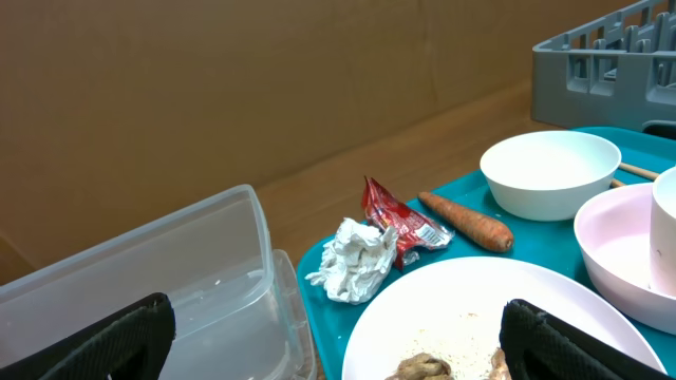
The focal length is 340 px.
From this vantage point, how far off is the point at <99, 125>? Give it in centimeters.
52.7 cm
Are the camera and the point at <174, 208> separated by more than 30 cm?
yes
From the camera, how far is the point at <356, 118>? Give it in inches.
24.4 in
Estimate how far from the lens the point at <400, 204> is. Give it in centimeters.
39.2 cm
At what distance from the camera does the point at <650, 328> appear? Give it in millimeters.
221 mm
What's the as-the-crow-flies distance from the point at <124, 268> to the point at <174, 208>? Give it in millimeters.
264 mm
